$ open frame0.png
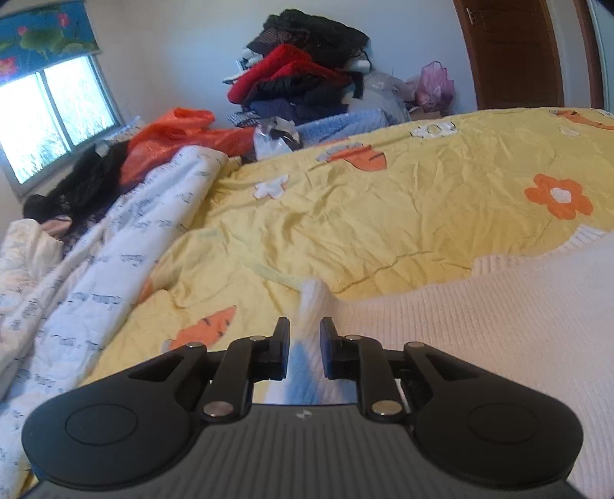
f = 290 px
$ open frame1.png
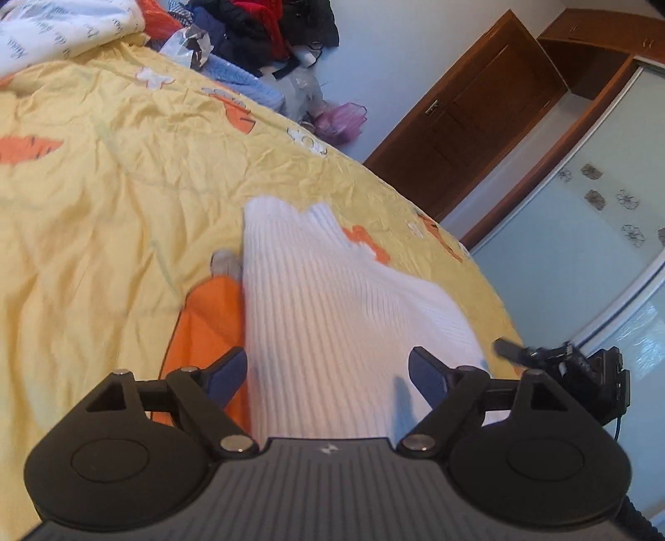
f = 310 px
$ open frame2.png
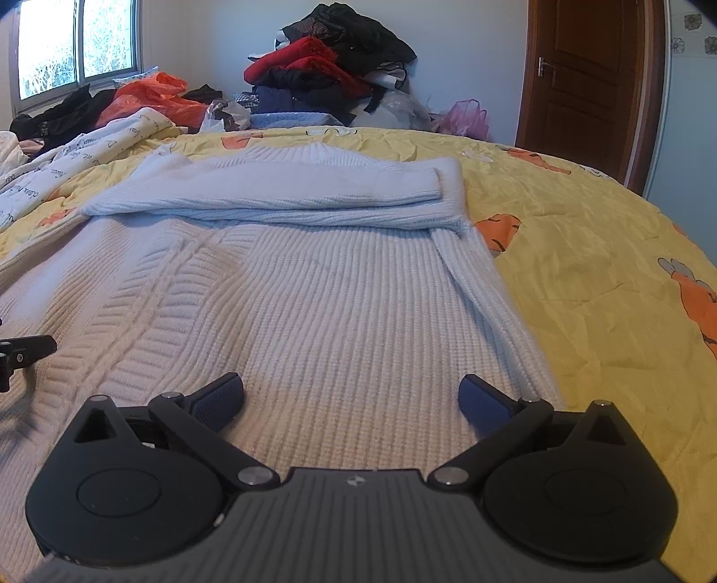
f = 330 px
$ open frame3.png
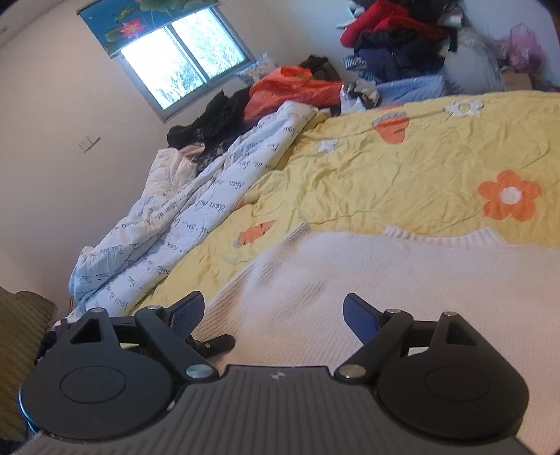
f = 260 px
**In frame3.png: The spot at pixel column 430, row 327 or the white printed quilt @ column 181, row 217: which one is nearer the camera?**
spot at pixel column 430, row 327

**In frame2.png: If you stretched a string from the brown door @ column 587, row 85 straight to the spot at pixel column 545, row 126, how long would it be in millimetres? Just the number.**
473

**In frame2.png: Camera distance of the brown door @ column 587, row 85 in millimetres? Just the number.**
1452

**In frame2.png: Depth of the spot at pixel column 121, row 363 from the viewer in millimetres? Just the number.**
141

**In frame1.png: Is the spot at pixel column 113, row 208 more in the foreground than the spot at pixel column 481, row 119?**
yes

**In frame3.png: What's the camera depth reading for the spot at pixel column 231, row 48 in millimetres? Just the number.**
2038

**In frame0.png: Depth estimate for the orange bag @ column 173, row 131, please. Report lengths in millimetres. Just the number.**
723

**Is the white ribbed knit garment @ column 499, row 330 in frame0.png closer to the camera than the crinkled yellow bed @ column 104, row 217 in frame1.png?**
yes

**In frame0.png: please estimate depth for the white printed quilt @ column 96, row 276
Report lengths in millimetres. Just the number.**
317

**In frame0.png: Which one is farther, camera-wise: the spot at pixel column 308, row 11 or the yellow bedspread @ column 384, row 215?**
spot at pixel column 308, row 11

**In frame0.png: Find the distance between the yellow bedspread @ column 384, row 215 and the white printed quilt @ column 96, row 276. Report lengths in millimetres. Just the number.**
379

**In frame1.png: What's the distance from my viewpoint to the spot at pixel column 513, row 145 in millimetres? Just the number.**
2171

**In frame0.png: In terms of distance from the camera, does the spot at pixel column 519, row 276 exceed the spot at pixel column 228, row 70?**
no

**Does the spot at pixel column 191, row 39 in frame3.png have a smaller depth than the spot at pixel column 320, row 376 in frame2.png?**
no

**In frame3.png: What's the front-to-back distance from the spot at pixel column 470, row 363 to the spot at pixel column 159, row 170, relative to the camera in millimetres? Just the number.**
772

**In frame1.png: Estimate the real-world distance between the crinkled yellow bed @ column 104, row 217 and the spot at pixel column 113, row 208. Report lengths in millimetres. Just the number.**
13

